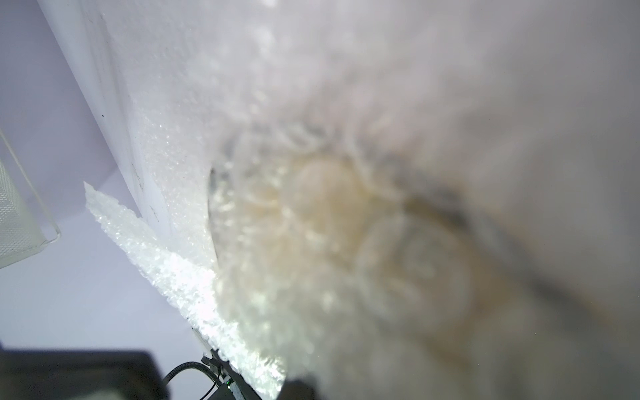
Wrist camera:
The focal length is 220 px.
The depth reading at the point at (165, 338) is 55.2cm.
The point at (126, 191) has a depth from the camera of 48.4cm.
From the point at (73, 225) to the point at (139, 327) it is 25.3cm.
